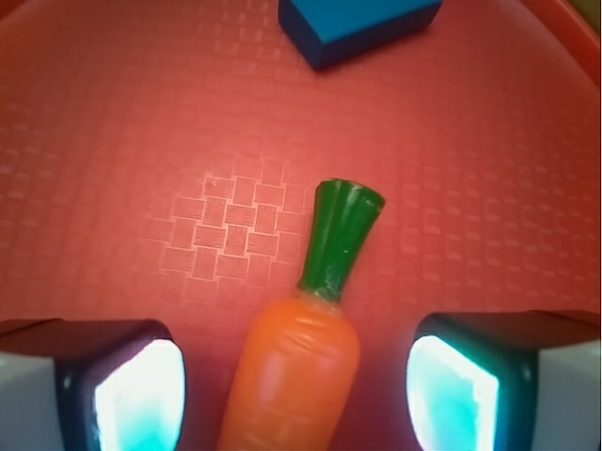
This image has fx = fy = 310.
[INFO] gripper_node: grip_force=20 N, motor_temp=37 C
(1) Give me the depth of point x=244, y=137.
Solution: 107 mm
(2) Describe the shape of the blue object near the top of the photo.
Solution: A rectangular block
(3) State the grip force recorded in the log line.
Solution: The recorded grip force is 20 N.
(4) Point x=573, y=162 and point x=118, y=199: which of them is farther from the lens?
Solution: point x=573, y=162
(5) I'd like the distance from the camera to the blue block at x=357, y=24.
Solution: 107 mm
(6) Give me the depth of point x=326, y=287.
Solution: 78 mm
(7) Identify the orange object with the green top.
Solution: It is a toy carrot.
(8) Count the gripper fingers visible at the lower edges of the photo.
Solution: Two fingers
